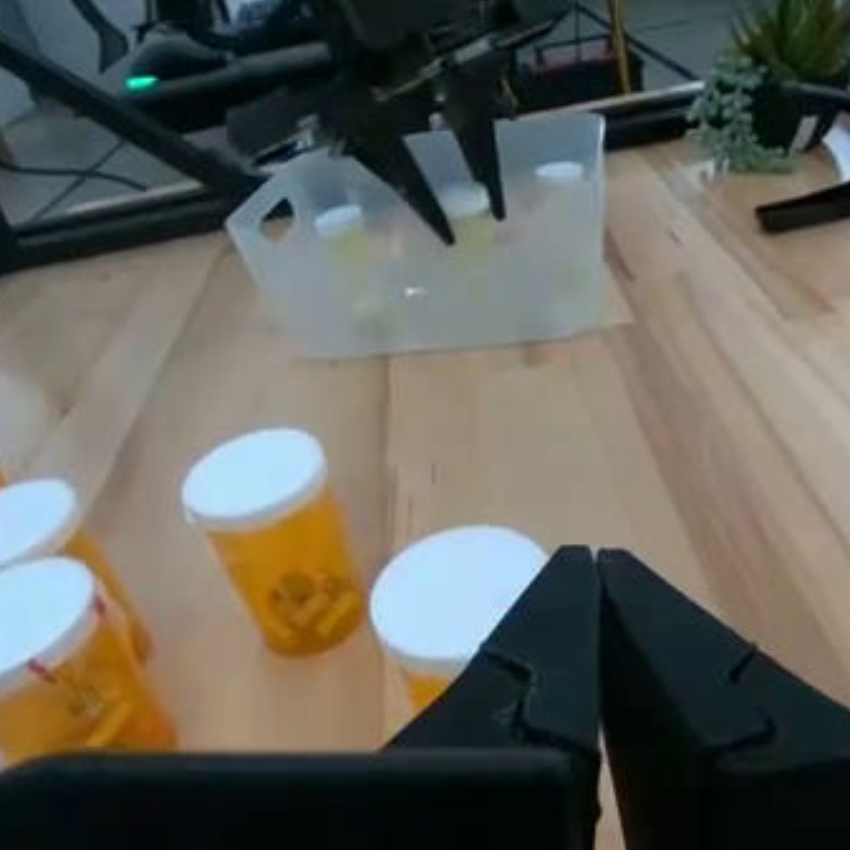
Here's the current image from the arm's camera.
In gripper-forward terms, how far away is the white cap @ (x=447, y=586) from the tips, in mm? 78 mm.
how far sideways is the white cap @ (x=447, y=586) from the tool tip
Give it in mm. Left by 29 mm.
